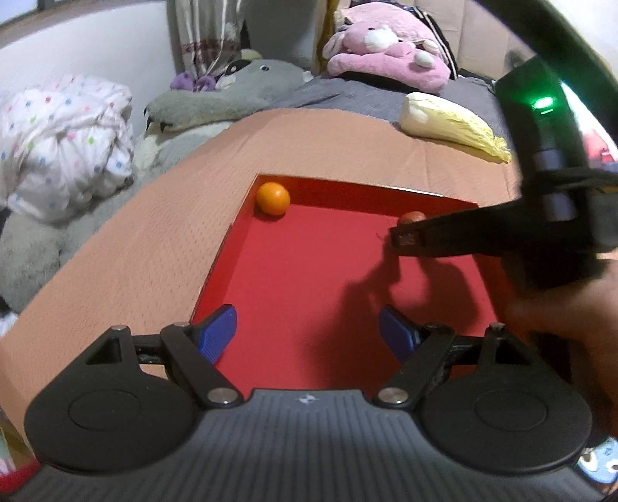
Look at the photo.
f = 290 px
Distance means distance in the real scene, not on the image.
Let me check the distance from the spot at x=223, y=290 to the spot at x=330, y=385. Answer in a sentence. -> The spot at x=223, y=290 and the spot at x=330, y=385 are 0.102 m apart.
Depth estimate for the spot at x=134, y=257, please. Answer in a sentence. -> The spot at x=134, y=257 sits 0.239 m from the camera.
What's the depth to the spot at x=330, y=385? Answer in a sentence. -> From where the picture was taken, the spot at x=330, y=385 is about 0.167 m away.
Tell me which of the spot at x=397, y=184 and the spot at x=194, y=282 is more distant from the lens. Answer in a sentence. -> Of the spot at x=397, y=184 and the spot at x=194, y=282, the one farther from the camera is the spot at x=397, y=184.
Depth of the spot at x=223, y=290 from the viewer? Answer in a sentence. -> Looking through the camera, the spot at x=223, y=290 is about 0.207 m away.
